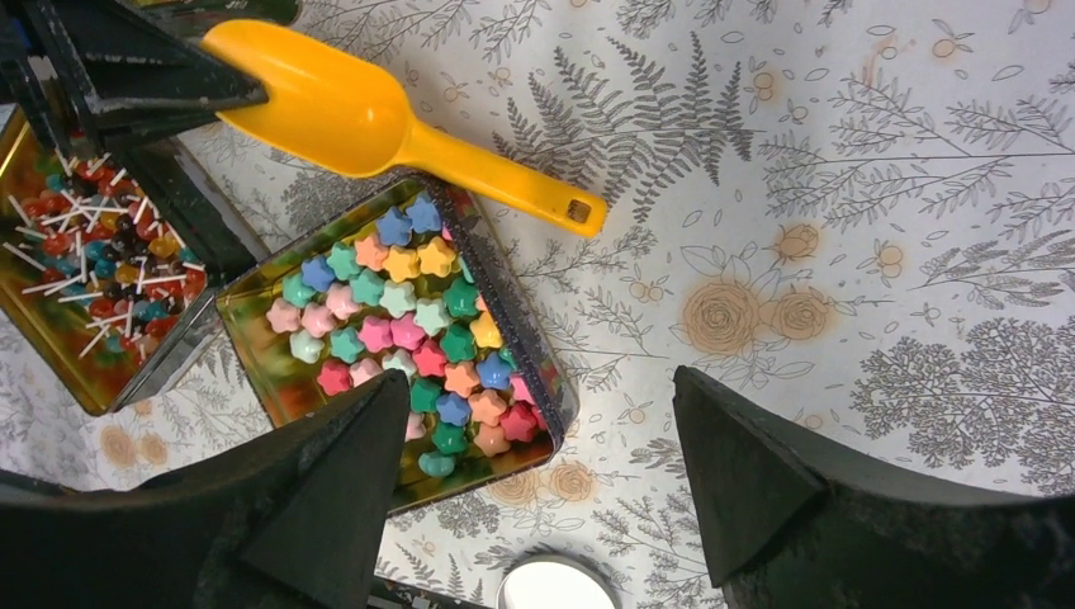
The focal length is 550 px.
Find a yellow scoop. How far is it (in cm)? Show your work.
Location: (337, 119)
Edge pixels: (240, 69), (600, 225)
Span in the image = √((600 - 240)² + (225 - 69)²) = 392 px
True span ≈ 20.1 cm
Distance from the camera = focal length × true span / span in the image = 550 × 20.1 / 392 = 28.2 cm
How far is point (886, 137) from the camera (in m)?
0.27
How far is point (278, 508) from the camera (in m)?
0.08
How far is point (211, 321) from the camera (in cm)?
38.3
